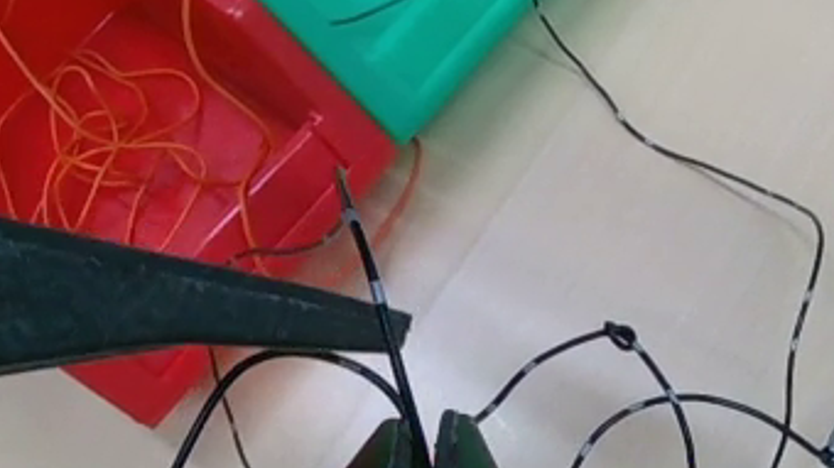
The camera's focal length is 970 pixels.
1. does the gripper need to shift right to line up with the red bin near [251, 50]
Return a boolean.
false
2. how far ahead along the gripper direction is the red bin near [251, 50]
I'd say 17.3 cm.
